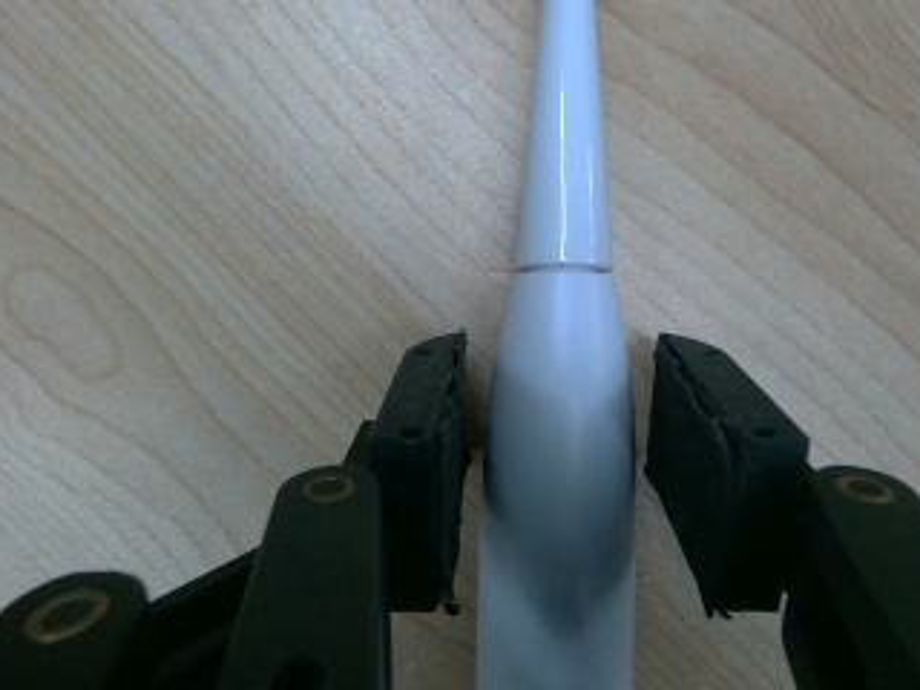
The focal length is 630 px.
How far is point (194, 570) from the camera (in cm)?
11.0
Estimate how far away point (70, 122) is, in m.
0.110
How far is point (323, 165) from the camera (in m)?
0.111
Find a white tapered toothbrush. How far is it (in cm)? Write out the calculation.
Location: (562, 288)
Endpoints: (498, 345), (628, 345)
Size in pixels = 628 − 498 = 130 px
Real size ≈ 1.8 cm
Depth = focal length × real size ÷ size in pixels = 630 × 1.8 ÷ 130 = 8.7 cm
